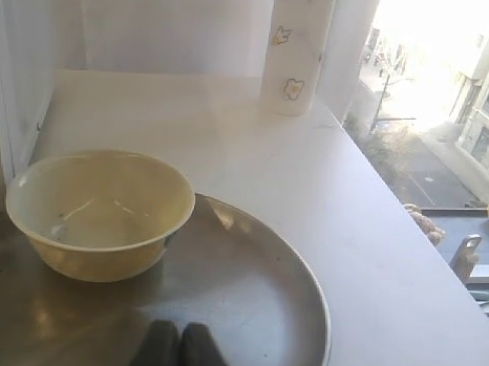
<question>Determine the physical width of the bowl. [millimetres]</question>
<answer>Maybe 122 mm.</answer>
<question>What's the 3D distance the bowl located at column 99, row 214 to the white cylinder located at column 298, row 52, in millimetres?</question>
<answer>It comes to 337 mm.</answer>
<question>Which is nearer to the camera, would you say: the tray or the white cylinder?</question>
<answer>The tray.</answer>
